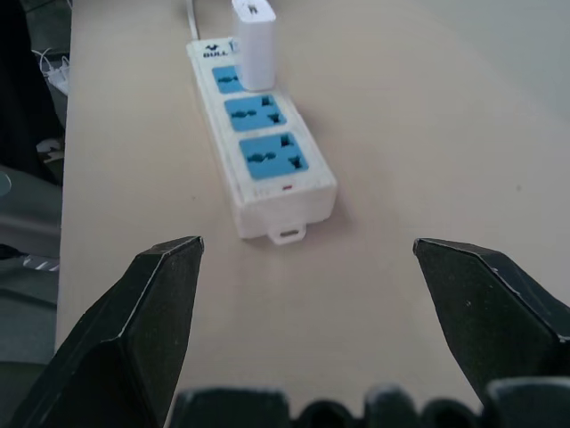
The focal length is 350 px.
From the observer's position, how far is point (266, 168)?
0.20 metres

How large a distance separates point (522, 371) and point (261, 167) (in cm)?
15.5

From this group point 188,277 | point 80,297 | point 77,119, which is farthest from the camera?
point 77,119

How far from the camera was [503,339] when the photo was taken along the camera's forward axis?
2.65 inches

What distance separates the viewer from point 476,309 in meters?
0.07

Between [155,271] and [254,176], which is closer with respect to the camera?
[155,271]

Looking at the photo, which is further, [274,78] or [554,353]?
[274,78]

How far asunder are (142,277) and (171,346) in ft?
0.06

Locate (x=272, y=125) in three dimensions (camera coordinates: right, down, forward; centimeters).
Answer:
(-0.5, -5.5, 21.9)

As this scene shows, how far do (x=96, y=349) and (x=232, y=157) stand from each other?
0.15 m

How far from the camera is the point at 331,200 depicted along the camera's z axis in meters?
0.20

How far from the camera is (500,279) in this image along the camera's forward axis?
6.8 cm

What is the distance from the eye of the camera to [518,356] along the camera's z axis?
0.210 feet

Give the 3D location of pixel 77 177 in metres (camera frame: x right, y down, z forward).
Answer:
(-0.130, -0.023, 0.224)

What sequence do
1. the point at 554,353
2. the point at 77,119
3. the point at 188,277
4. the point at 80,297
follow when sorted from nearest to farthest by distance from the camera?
the point at 554,353
the point at 188,277
the point at 80,297
the point at 77,119

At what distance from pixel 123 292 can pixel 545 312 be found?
7.6 cm

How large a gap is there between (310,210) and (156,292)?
0.14 meters

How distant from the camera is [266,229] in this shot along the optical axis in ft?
0.66

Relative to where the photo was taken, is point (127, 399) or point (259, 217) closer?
point (127, 399)

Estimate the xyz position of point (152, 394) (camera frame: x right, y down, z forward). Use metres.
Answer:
(-0.024, 0.033, 0.064)

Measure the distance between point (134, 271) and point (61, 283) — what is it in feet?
0.46

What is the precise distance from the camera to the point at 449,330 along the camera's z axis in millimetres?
86

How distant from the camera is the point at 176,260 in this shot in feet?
0.26
